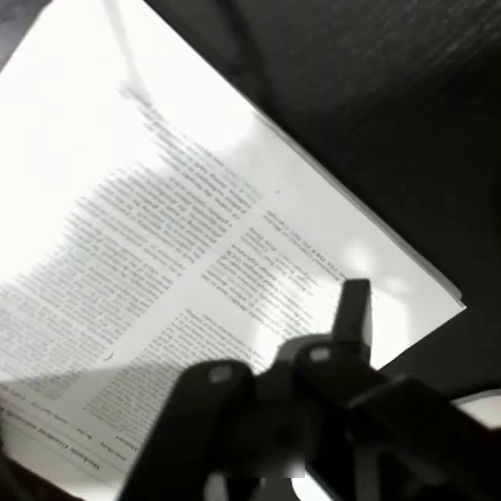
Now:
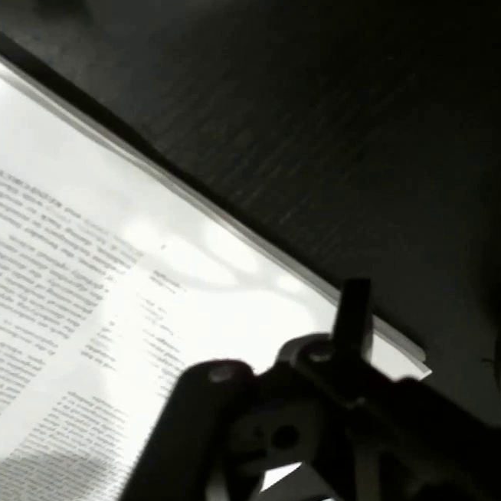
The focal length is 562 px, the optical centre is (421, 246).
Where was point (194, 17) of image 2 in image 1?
[325, 25]
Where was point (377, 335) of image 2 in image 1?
[427, 273]
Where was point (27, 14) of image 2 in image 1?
[214, 19]
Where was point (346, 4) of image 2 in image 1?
[427, 20]
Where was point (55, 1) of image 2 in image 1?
[235, 10]
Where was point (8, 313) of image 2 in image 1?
[155, 239]
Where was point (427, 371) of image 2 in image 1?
[463, 306]
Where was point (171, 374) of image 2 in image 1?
[266, 298]
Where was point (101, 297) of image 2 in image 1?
[225, 230]
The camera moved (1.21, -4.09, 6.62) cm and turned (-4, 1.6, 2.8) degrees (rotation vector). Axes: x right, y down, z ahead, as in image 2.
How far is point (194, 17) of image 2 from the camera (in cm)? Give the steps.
Match in image 1: (325, 25)
Lens distortion: small
Corrected for the turn = (325, 25) rotated by (4, -1.6, -2.8) degrees = (293, -17)
Shift in x = 293 − 194 = 99 px
Pixels from centre = 293 − 421 = -128 px
Depth = (focal length × move right − pixels from centre × move ahead) ÷ shift = (562 × 1.21 − (-128) × 6.62) ÷ 99 = (680.02 − (-847.36)) ÷ 99 = 1527.38 ÷ 99 = 15.4 cm
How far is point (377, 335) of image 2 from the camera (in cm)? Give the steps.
Match in image 1: (427, 273)
Lens distortion: small
Corrected for the turn = (427, 273) rotated by (4, -1.6, -2.8) degrees = (412, 234)
Shift in y = 234 − 335 = -101 px
Pixels from centre = 234 − 246 = -12 px
Depth = (focal length × move down − pixels from centre × move ahead) ÷ shift = (562 × (-4.09) − (-12) × 6.62) ÷ (-101) = (-2298.58 − (-79.44)) ÷ (-101) = -2219.14 ÷ (-101) = 22.0 cm
